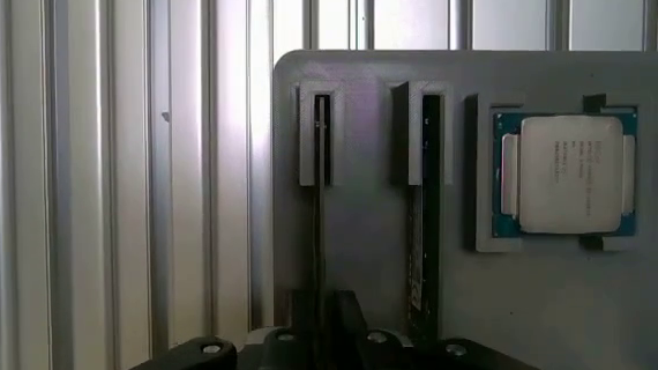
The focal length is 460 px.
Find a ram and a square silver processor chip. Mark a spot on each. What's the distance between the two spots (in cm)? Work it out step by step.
Ram: pixel (320, 185), depth ≈ 15.3 cm
Square silver processor chip: pixel (565, 172), depth ≈ 16.1 cm
Gap across the image ≈ 8.8 cm
Depth gap = 16.1 - 15.3 = 0.8 cm
Distance = √(gap across the image² + depth gap²) = √(8.8² + 0.8²) = 8.8 cm
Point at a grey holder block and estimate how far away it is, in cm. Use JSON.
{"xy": [369, 265], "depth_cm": 17.4}
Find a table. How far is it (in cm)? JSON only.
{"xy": [92, 113], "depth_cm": 17.9}
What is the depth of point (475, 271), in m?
0.17
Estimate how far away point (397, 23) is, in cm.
17.9
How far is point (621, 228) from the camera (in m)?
0.17
